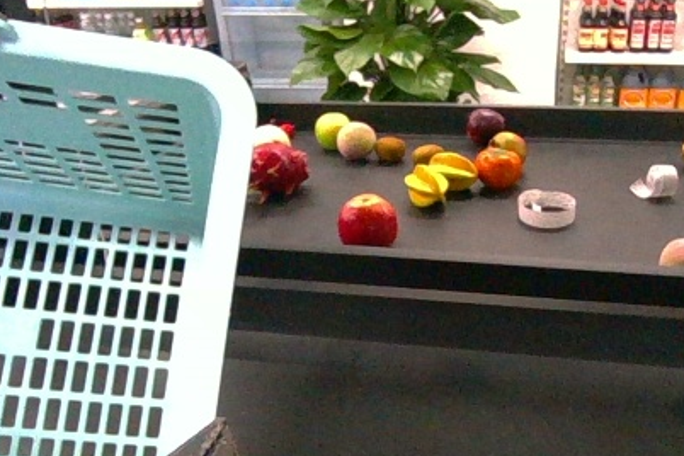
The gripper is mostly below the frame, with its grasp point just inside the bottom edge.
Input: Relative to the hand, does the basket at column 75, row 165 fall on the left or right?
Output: I'd say left.
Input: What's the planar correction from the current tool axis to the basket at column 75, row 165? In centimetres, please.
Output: Move the gripper 23.8 cm left and 7.5 cm down.
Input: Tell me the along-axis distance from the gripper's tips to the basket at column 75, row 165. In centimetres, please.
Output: The basket at column 75, row 165 is 32.0 cm ahead.
